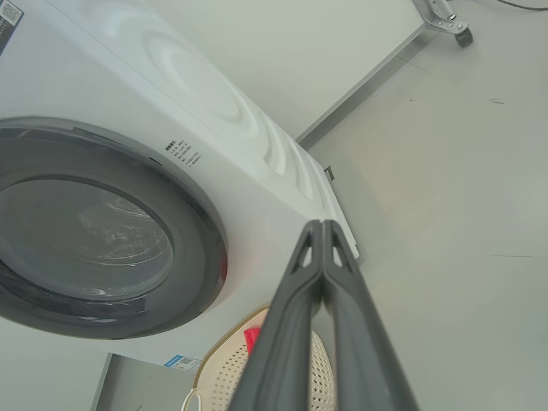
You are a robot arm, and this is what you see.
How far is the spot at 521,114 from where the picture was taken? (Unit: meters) 0.552 meters
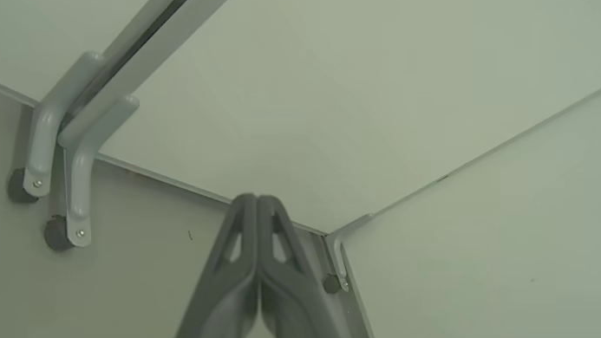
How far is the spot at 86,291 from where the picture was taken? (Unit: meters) 0.630 meters
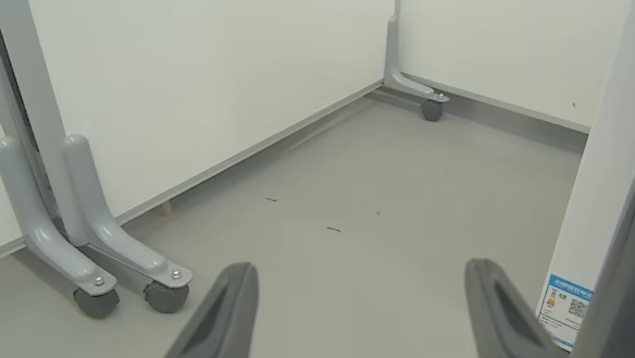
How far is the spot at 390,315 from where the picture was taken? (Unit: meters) 0.768 meters
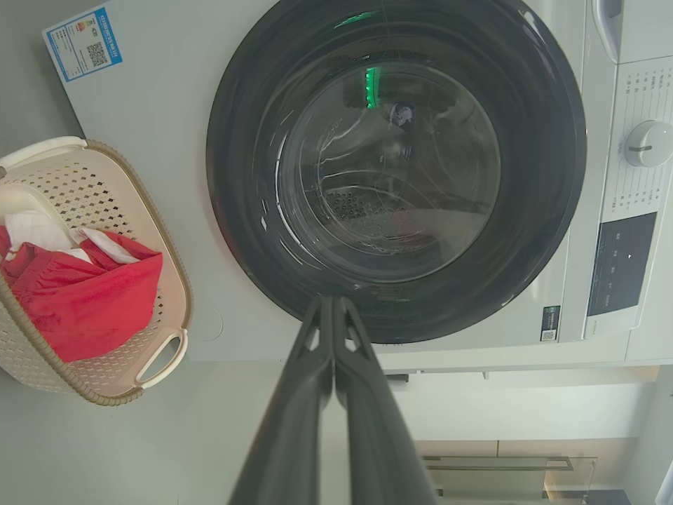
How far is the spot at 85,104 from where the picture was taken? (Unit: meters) 0.474 meters
